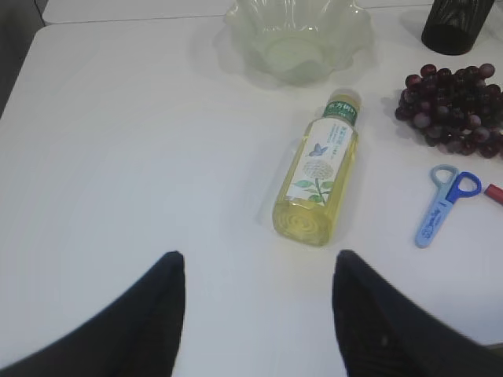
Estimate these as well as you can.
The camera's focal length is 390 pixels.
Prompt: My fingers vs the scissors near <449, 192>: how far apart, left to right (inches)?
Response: 8.4 in to the right

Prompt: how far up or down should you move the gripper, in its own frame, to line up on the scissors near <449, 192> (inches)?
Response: 3.9 in down

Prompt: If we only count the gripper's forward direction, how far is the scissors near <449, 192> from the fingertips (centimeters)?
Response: 29.3 cm

